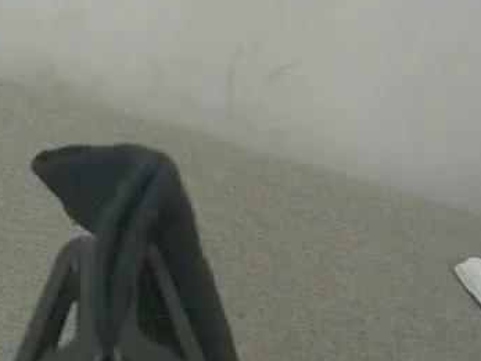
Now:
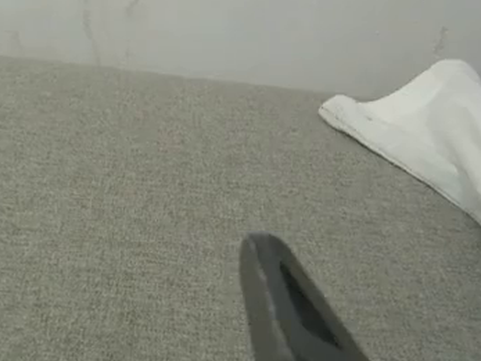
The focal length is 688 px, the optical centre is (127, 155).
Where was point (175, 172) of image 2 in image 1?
[355, 343]
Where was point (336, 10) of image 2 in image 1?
[455, 112]
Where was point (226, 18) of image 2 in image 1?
[356, 99]
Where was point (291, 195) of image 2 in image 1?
out of view
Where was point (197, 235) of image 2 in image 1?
out of view
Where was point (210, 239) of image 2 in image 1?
out of view
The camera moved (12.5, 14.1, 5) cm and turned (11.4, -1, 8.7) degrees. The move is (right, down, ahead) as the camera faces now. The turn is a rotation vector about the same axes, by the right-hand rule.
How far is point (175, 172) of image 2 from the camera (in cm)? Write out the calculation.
Match in image 1: (355, 343)
Lens distortion: small
With the camera's turn undone = (355, 343) rotated by (-11.4, 1, -8.7) degrees = (425, 460)
Shift in y = 460 − 172 = 288 px
Pixels from centre = 460 − 155 = 305 px
Depth = (focal length × move down − pixels from centre × move ahead) ÷ shift = (688 × 14.1 − 305 × 5) ÷ 288 = (9700.8 − 1525) ÷ 288 = 8175.8 ÷ 288 = 28.4 cm
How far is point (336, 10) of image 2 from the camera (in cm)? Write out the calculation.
Match in image 1: (455, 112)
Lens distortion: small
With the camera's turn undone = (455, 112) rotated by (-11.4, 1, -8.7) degrees = (470, 198)
Shift in y = 198 − 10 = 188 px
Pixels from centre = 198 − 155 = 43 px
Depth = (focal length × move down − pixels from centre × move ahead) ÷ shift = (688 × 14.1 − 43 × 5) ÷ 188 = (9700.8 − 215) ÷ 188 = 9485.8 ÷ 188 = 50.5 cm
